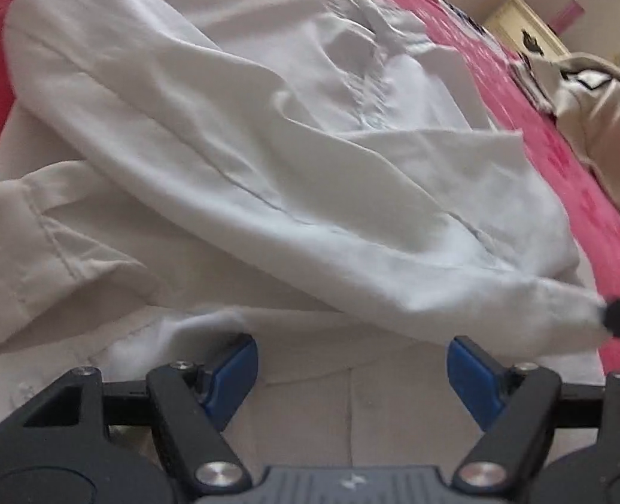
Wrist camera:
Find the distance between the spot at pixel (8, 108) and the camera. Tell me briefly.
The spot at pixel (8, 108) appears at a camera distance of 6 inches.
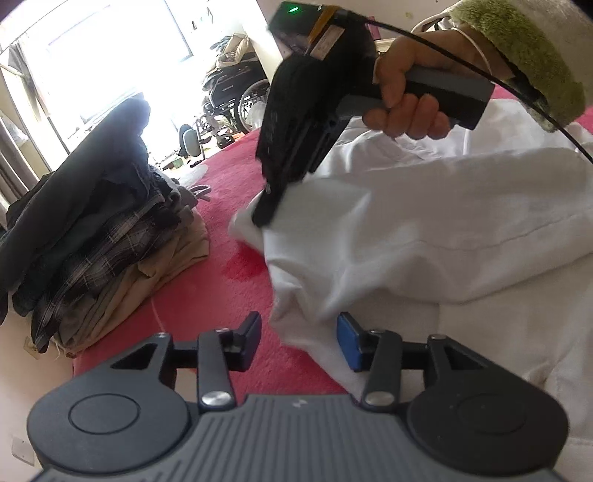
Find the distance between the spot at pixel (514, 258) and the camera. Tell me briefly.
The spot at pixel (514, 258) appears at a camera distance of 5 inches.
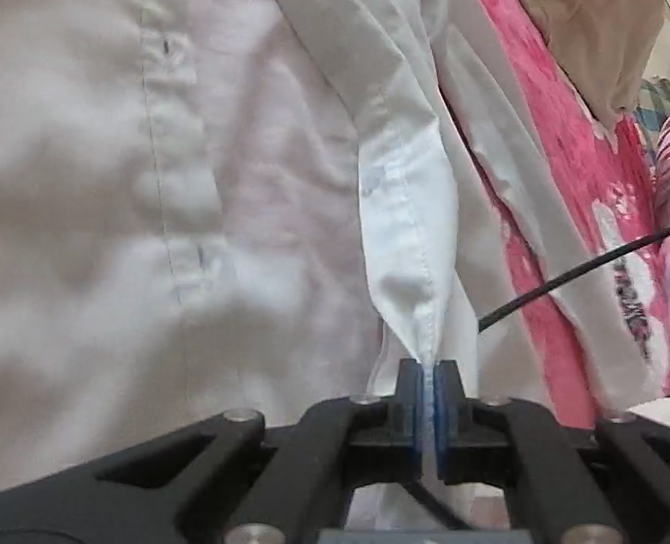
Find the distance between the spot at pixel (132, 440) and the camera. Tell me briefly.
The spot at pixel (132, 440) appears at a camera distance of 6 inches.
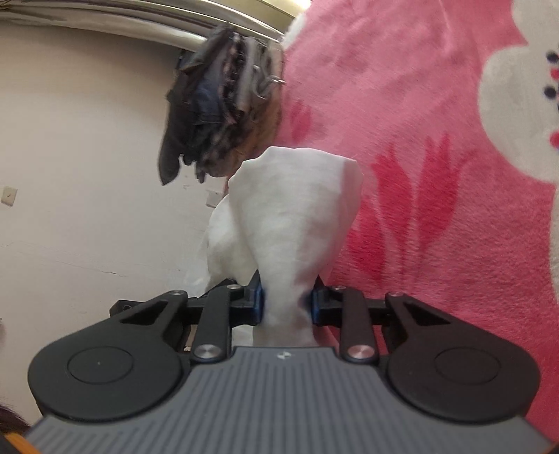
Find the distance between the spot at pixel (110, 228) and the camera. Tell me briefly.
The spot at pixel (110, 228) appears at a camera distance of 40 inches.
